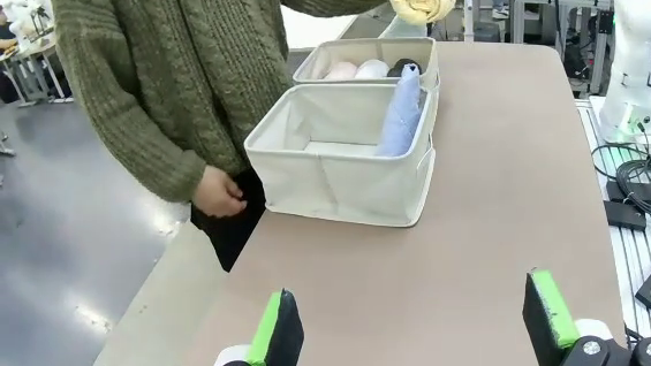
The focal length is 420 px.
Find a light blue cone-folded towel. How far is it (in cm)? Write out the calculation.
Pixel: (402, 112)
Edge pixels: (388, 107), (420, 117)
Size in the image = √((420 − 388)² + (117 − 107)²) = 34 px
Real size ≈ 5.5 cm
Distance from the camera = focal length × real size ÷ size in the image = 420 × 5.5 ÷ 34 = 67.9 cm
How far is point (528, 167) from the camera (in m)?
0.74
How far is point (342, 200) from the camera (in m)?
0.67
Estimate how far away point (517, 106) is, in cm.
90.8
